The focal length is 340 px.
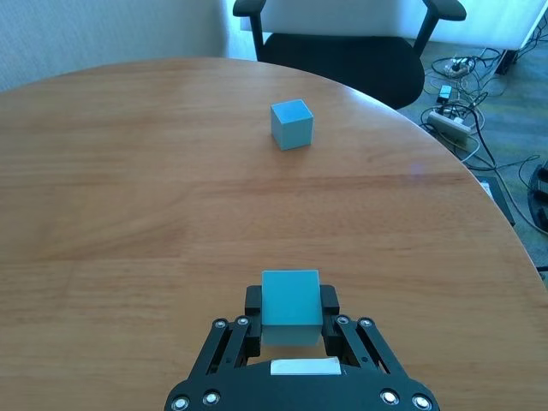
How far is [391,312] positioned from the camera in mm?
205

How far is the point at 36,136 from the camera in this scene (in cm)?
33.3

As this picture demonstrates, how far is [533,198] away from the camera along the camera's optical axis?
4.008ft

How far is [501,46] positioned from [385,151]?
127.7cm

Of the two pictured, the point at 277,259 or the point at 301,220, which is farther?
the point at 301,220

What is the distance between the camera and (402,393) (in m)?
0.09

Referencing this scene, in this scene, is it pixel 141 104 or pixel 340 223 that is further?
pixel 141 104

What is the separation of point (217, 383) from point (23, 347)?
0.542 ft

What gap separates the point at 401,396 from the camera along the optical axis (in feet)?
0.31

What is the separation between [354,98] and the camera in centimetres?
36.3

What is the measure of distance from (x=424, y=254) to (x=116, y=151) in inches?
10.95

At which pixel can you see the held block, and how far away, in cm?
(290,305), 16.0 cm

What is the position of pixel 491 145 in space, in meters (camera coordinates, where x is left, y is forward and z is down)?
(-0.956, 1.435, -0.271)

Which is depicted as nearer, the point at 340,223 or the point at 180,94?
the point at 340,223

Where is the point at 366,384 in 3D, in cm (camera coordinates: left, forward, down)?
(-2.8, 9.8, 5.1)

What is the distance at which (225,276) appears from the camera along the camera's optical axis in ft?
0.74

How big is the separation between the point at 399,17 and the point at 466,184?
111.4cm

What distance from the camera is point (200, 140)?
321 mm
